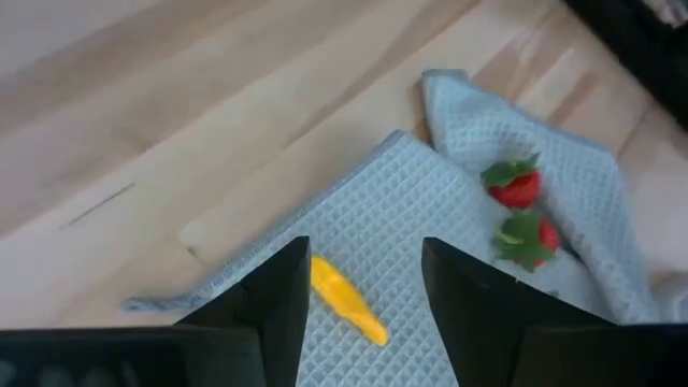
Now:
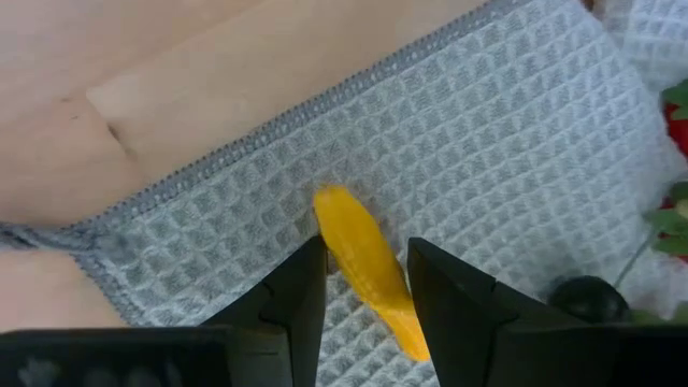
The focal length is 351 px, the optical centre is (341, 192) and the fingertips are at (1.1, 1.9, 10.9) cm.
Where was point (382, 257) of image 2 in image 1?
[347, 287]
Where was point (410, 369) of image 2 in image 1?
[376, 357]
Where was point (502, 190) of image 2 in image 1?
[407, 241]
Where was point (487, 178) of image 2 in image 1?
[398, 237]
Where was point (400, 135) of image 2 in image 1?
[344, 222]
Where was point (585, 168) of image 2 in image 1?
[448, 220]
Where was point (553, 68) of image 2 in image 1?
[414, 173]
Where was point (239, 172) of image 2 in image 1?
[264, 255]
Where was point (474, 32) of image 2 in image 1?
[370, 165]
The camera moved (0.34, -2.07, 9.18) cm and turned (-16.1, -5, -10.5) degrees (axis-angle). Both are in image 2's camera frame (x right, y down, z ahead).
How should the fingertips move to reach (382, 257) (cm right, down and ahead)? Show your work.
Same point in image 1: (347, 287)
Lens distortion: small
With the camera's turn undone = (347, 287) rotated by (16.1, 5, 10.5) degrees = (369, 189)
Disparity in y = 189 − 257 = -68 px
Pixels from centre = 189 − 192 = -3 px
Depth = (focal length × move down − pixels from centre × move ahead) ÷ disparity = (351 × (-2.07) − (-3) × 9.18) ÷ (-68) = (-726.57 − (-27.54)) ÷ (-68) = -699.03 ÷ (-68) = 10.3 cm
Right of the camera = (x − centre x) × depth ÷ focal length = (382 − 341) × 10.3 ÷ 351 = 1.2 cm
Down from the camera = (y − centre y) × depth ÷ focal length = (257 − 192) × 10.3 ÷ 351 = 1.9 cm
From the fingertips = (right, down, depth) − fingertips = (1.2, 1.9, 10.3) − (1.1, 1.9, 10.9) = (0.1, 0.0, -0.6) cm
Between the fingers? yes
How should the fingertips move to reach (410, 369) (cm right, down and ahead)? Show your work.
Same point in image 1: (376, 357)
Lens distortion: small
With the camera's turn undone = (376, 357) rotated by (16.1, 5, 10.5) degrees = (383, 255)
Disparity in y = 255 − 369 = -114 px
Pixels from centre = 255 − 192 = 63 px
Depth = (focal length × move down − pixels from centre × move ahead) ÷ disparity = (351 × (-2.07) − 63 × 9.18) ÷ (-114) = (-726.57 − 578.34) ÷ (-114) = -1304.91 ÷ (-114) = 11.4 cm
Right of the camera = (x − centre x) × depth ÷ focal length = (410 − 341) × 11.4 ÷ 351 = 2.2 cm
Down from the camera = (y − centre y) × depth ÷ focal length = (369 − 192) × 11.4 ÷ 351 = 5.7 cm
From the fingertips = (right, down, depth) − fingertips = (2.2, 5.7, 11.4) − (1.1, 1.9, 10.9) = (1.1, 3.8, 0.5) cm
Between the fingers? no
